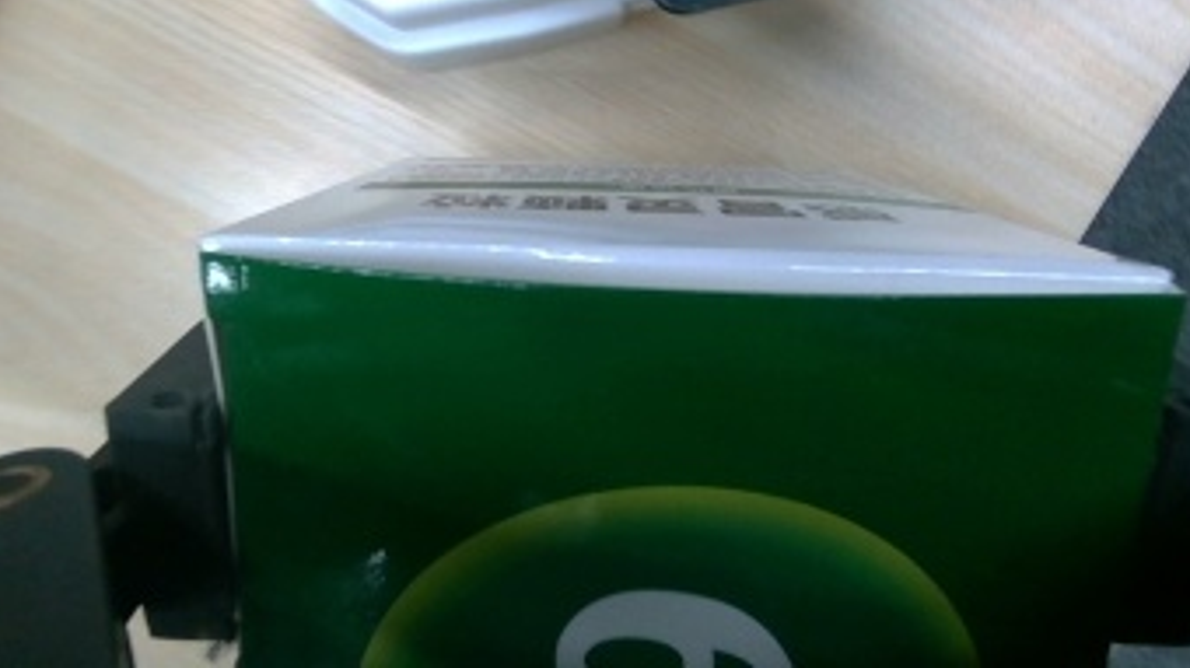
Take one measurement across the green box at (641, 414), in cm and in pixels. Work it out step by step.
Physical size ≈ 6.9 cm
Endpoints: (229, 414), (1156, 414)
Size in the image = 1156 − 229 = 927 px
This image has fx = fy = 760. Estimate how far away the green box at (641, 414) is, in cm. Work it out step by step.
Depth = focal length × physical size ÷ size in the image = 760 × 6.9 ÷ 927 = 5.7 cm
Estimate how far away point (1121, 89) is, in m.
0.151
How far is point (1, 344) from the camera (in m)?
0.165
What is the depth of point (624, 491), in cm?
5.5
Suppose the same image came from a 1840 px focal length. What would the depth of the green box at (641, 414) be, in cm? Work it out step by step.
Depth = focal length × physical size ÷ size in the image = 1840 × 6.9 ÷ 927 = 13.7 cm
